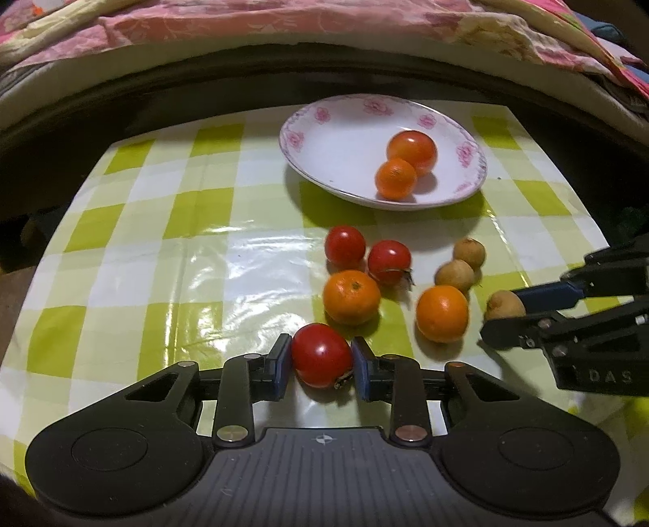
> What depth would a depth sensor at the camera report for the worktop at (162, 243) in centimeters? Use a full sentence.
The worktop at (162, 243) is at a depth of 21.2 centimetres.
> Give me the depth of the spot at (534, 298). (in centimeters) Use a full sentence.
In this image, the depth of the spot at (534, 298) is roughly 16.0 centimetres.
